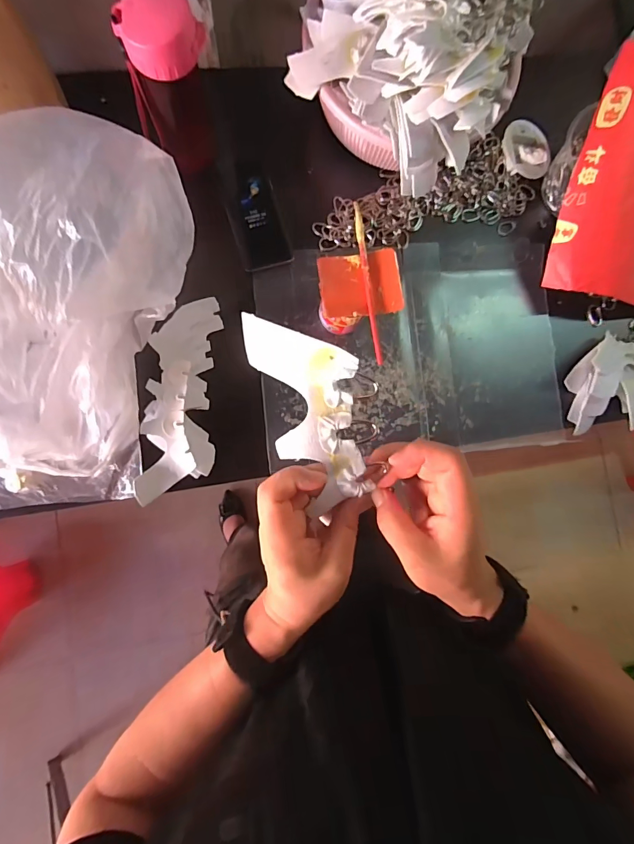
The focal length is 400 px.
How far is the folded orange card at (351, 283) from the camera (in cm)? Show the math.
Endpoints: (319, 289), (400, 278)
Actual size ≈ 10.3 cm
Size in pixels = √((400 − 319)² + (289 − 278)²) = 82 px
Distance from the camera = focal length × actual size ÷ size in pixels = 400 × 10.3 ÷ 82 = 50.2 cm
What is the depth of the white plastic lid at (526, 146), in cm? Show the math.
Endpoints: (526, 119), (526, 179)
Actual size ≈ 8.9 cm
Size in pixels = 179 − 119 = 60 px
Distance from the camera = focal length × actual size ÷ size in pixels = 400 × 8.9 ÷ 60 = 59.3 cm
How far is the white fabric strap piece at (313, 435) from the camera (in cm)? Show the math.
Endpoints: (259, 318), (323, 520)
Actual size ≈ 14.8 cm
Size in pixels = √((323 − 259)² + (520 − 318)²) = 212 px
Distance from the camera = focal length × actual size ÷ size in pixels = 400 × 14.8 ÷ 212 = 27.9 cm
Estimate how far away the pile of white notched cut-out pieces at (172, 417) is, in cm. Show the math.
Endpoints: (193, 301), (172, 487)
Actual size ≈ 24.8 cm
Size in pixels = √((193 − 172)² + (487 − 301)²) = 187 px
Distance from the camera = focal length × actual size ÷ size in pixels = 400 × 24.8 ÷ 187 = 53.0 cm
